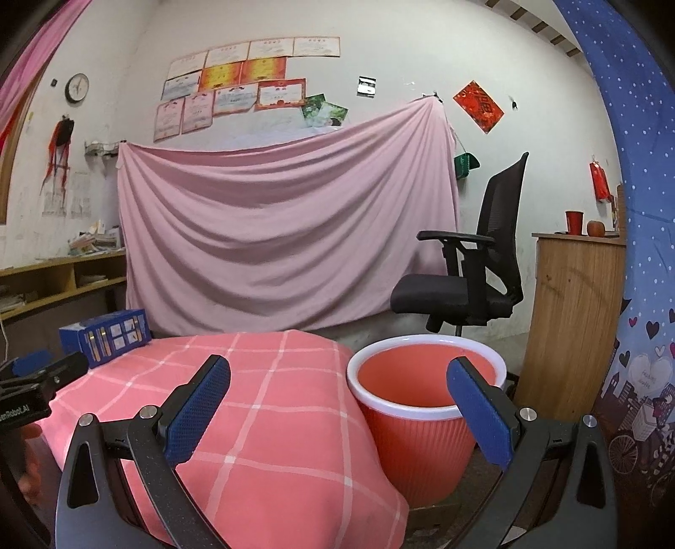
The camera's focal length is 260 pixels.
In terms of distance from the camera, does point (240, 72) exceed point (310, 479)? yes
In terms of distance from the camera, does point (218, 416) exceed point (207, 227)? no
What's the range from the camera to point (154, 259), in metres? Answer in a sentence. From the viewpoint of this photo, point (154, 259) is 1.104 metres away.
